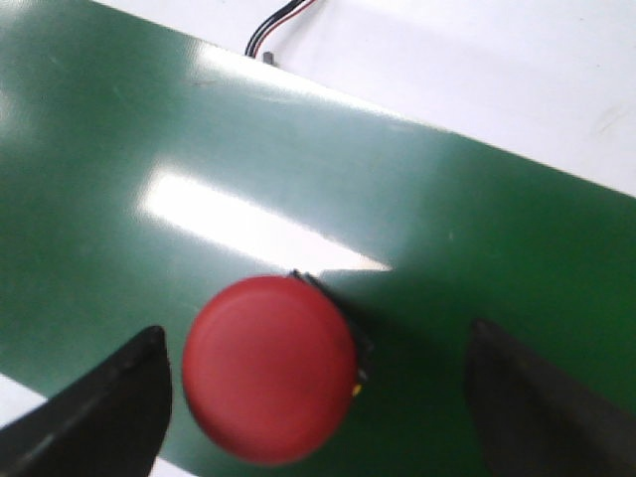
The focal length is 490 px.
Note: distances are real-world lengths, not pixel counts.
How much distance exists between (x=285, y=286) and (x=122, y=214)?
0.107 metres

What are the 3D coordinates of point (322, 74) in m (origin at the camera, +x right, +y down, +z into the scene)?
(0.004, -0.083, 0.266)

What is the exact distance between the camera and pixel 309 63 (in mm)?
268

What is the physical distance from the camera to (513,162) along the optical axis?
0.177 metres

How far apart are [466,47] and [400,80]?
3.8 cm

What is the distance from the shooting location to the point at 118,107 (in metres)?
0.197

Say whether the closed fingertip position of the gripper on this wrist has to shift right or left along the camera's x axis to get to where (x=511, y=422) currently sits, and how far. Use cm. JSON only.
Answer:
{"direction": "right", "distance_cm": 3.4}

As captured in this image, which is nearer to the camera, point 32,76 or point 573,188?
point 573,188

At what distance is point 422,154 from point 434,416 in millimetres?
93

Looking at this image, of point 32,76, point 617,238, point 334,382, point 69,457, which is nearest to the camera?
point 69,457

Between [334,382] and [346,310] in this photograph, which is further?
[346,310]

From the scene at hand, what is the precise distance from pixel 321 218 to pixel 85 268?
93mm

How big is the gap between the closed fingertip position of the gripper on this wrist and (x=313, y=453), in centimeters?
7.3

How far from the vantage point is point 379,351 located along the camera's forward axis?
0.570 ft

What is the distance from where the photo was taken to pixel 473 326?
11.3cm

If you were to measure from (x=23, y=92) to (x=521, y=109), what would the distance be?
23.0cm

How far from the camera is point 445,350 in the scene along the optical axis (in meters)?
0.171

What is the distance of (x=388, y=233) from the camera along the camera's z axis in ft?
0.586

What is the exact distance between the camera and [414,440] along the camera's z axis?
169 millimetres

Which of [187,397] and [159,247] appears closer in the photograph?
[187,397]

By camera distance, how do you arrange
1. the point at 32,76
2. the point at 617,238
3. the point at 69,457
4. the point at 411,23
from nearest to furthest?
the point at 69,457 → the point at 617,238 → the point at 32,76 → the point at 411,23

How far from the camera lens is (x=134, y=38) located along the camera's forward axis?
0.200 m

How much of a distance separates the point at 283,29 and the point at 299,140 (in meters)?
0.115

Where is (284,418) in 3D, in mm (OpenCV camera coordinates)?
(-6, 39, 99)

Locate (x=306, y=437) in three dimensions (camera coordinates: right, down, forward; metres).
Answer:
(-0.002, 0.042, 0.099)

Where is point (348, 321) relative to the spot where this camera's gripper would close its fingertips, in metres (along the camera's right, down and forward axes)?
(0.009, 0.002, 0.060)

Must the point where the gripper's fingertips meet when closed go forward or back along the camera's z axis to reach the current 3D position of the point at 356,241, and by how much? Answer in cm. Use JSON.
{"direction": "forward", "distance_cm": 6.3}
